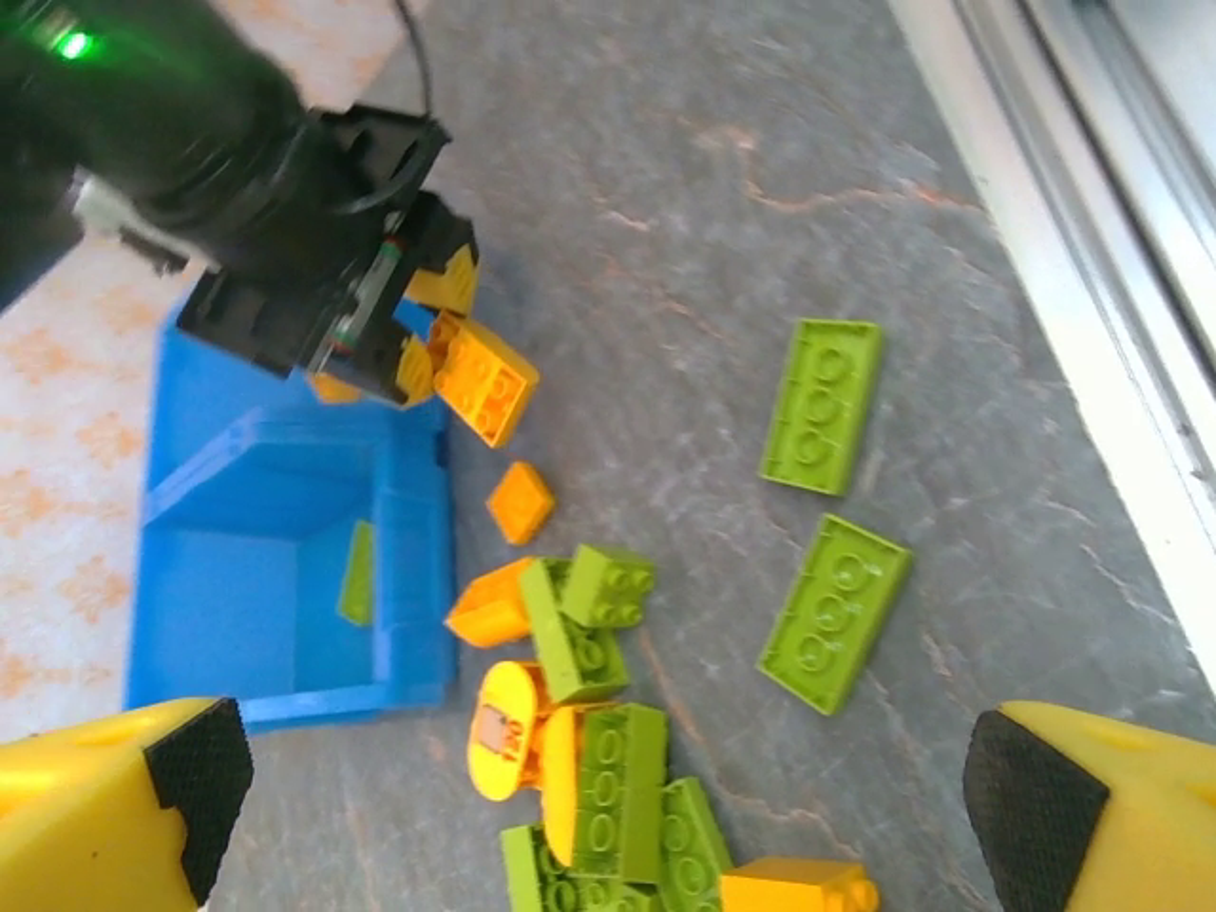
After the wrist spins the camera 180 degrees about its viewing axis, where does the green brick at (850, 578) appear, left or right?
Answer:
left
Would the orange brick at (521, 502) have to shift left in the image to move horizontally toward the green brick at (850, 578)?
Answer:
no
